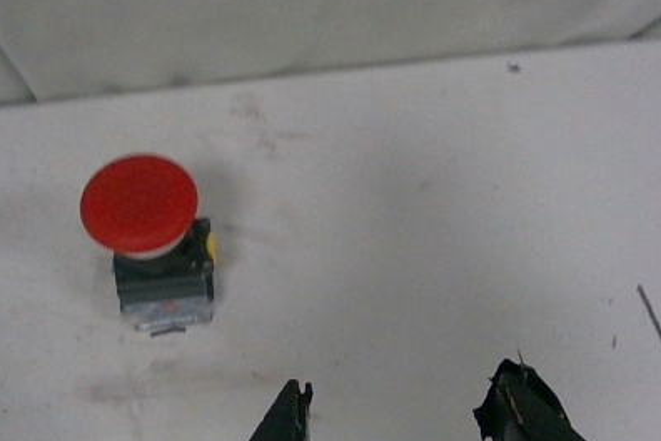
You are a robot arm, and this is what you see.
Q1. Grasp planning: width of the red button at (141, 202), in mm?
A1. ~38 millimeters

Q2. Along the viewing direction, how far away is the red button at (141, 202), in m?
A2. ~0.22 meters

